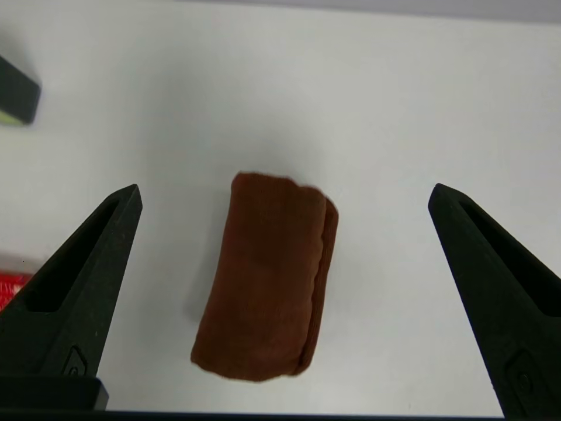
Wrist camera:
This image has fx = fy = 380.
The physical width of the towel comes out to 7.4 centimeters.
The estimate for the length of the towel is 12.5 centimeters.
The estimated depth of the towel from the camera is 22.6 centimeters.
